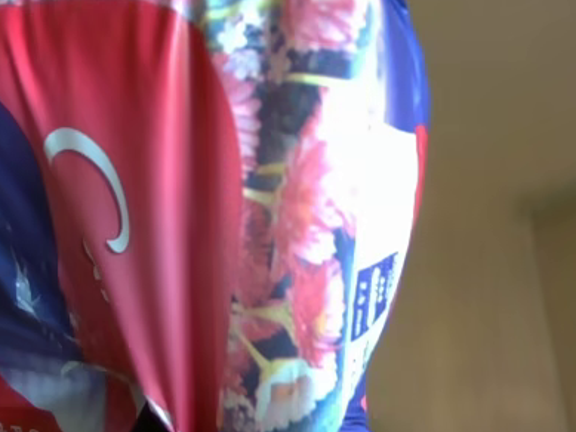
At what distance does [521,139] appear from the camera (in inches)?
29.87

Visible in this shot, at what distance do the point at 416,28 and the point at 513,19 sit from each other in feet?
0.31

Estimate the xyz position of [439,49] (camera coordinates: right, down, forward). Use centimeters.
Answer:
(16.4, -18.3, 56.3)

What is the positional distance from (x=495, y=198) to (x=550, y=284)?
0.26m

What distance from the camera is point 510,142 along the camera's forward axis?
0.77 metres

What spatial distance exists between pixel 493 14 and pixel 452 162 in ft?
1.11

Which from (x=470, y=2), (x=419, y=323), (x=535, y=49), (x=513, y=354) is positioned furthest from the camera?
(x=513, y=354)

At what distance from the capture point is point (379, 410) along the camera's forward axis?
0.72 meters

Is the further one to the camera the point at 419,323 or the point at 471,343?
the point at 471,343

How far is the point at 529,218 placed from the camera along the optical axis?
3.526ft

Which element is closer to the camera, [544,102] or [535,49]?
[535,49]

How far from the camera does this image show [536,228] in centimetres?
110.8

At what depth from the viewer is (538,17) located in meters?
0.52

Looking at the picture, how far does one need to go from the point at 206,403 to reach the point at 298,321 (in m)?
0.02

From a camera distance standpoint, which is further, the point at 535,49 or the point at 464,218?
the point at 464,218

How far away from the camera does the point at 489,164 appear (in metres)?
0.84

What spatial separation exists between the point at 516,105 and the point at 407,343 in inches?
15.16

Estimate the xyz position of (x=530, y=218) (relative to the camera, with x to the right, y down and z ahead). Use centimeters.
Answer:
(50.1, 0.6, 107.5)

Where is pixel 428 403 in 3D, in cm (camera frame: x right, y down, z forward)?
(22.2, 30.0, 78.8)

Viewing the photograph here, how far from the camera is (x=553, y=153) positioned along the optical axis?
0.80m

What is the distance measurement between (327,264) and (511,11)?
53.6cm

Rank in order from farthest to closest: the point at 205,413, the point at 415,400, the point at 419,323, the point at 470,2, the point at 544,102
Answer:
the point at 419,323 → the point at 415,400 → the point at 544,102 → the point at 470,2 → the point at 205,413

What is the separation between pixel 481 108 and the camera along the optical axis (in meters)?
0.68
